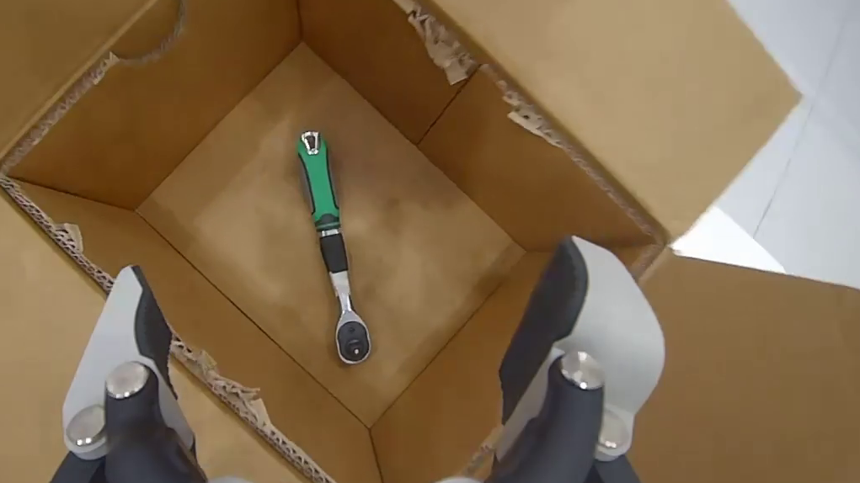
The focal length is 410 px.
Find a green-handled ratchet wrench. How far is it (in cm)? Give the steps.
Position in the image: (351, 335)
Edges: (308, 131), (357, 363)
Apparent size = √((357 − 308)² + (363 − 131)²) = 237 px
True size ≈ 20.3 cm
Distance = focal length × true size / apparent size = 410 × 20.3 / 237 = 35.1 cm
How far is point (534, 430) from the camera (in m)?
0.069
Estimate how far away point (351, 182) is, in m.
0.385
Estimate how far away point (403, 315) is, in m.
0.377
